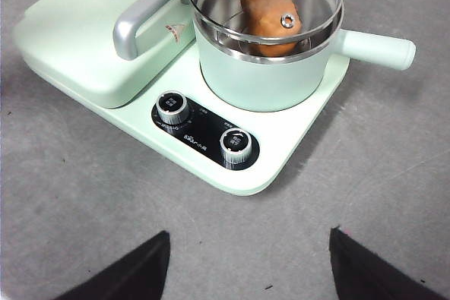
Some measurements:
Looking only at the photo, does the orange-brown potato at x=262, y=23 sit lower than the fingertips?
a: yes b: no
b
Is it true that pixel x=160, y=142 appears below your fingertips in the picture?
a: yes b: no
b
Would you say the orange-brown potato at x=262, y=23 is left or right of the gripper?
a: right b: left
a
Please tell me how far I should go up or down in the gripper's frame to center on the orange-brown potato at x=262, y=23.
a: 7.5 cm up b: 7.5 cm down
a
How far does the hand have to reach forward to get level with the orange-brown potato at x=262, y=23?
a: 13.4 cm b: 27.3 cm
b
